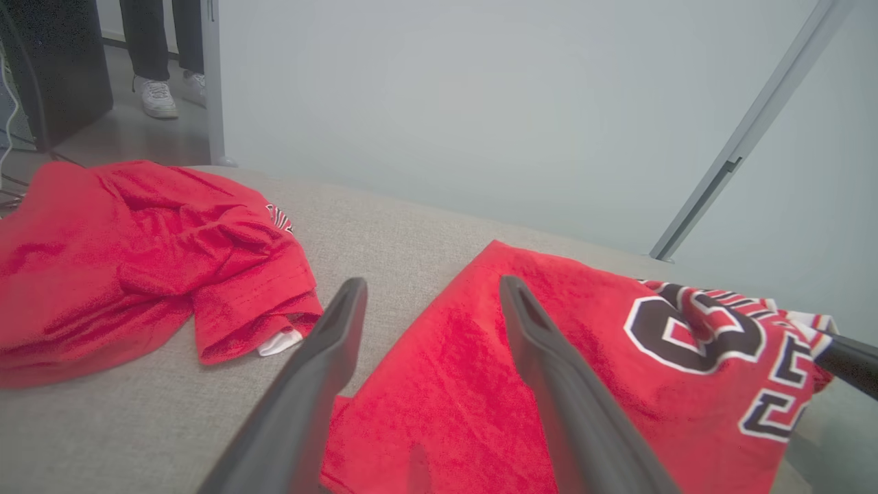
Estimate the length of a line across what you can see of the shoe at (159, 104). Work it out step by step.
Real size ≈ 14.6 cm
Edge pixels: (159, 81), (159, 118)
Size in the image = 118 - 81 = 37 px
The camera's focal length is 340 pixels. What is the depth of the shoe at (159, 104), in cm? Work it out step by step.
Distance = focal length * real size / size in the image = 340 * 14.6 / 37 = 134.2 cm
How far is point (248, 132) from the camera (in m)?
0.616
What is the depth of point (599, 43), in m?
0.563
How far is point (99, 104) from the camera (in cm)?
117.1
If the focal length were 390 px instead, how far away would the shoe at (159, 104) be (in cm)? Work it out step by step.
Distance = focal length * real size / size in the image = 390 * 14.6 / 37 = 153.9 cm
